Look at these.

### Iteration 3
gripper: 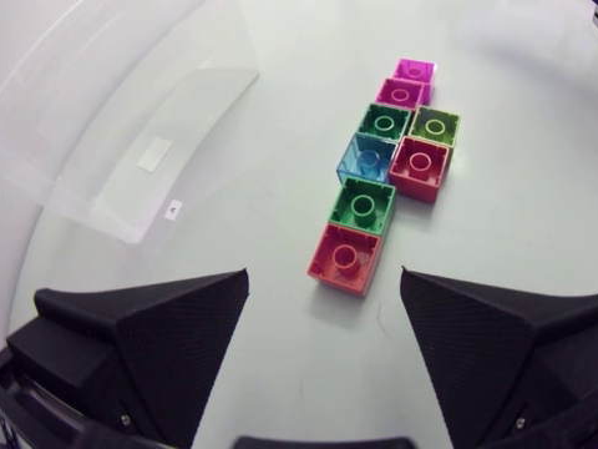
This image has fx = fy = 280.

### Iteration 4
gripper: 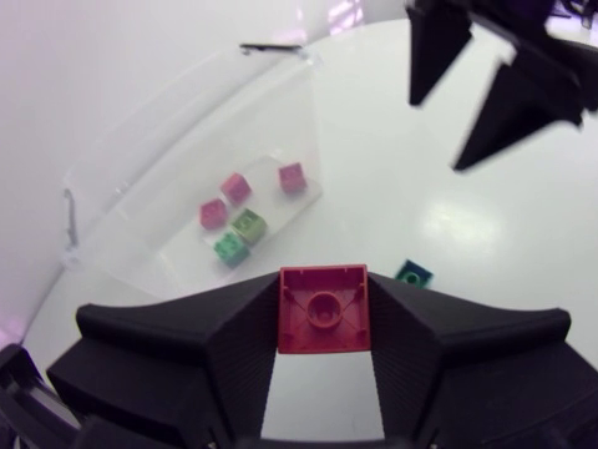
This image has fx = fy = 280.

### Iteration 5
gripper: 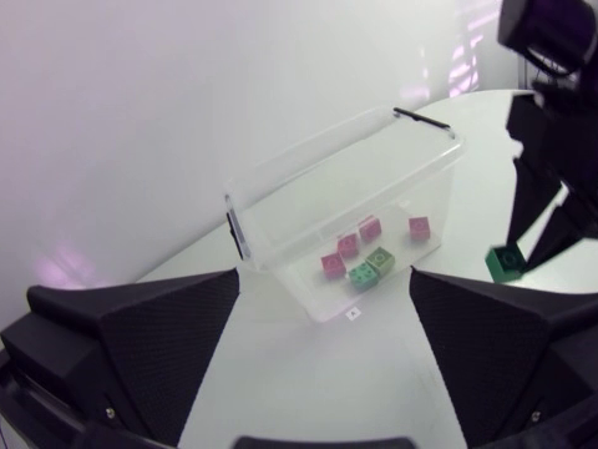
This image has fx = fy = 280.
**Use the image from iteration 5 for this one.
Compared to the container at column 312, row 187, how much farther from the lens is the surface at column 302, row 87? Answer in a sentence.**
The extra depth of the surface at column 302, row 87 over the container at column 312, row 187 is 15.2 cm.

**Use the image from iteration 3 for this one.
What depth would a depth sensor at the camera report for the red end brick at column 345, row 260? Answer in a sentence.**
The estimated depth of the red end brick at column 345, row 260 from the camera is 15.7 cm.

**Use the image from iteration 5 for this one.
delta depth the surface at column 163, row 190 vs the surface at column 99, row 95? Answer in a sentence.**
The depth gap between the surface at column 99, row 95 and the farther surface at column 163, row 190 is 16.0 cm.

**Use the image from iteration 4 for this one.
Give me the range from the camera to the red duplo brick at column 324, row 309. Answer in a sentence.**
The estimated depth of the red duplo brick at column 324, row 309 from the camera is 9.9 cm.

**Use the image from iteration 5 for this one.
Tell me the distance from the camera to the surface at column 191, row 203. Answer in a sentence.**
The range from the camera to the surface at column 191, row 203 is 59.3 cm.

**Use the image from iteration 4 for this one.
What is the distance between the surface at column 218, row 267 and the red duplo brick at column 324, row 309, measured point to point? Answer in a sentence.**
The distance separating the surface at column 218, row 267 and the red duplo brick at column 324, row 309 is roughly 26.0 cm.

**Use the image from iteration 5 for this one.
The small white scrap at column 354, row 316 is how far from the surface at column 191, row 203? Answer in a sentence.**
A string stretched from the surface at column 191, row 203 to the small white scrap at column 354, row 316 would measure 42.0 cm.

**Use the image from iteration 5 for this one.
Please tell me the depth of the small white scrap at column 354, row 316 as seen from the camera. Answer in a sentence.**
From the lens, the small white scrap at column 354, row 316 is about 36.9 cm away.

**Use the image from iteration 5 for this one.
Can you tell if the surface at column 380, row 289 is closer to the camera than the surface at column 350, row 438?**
no

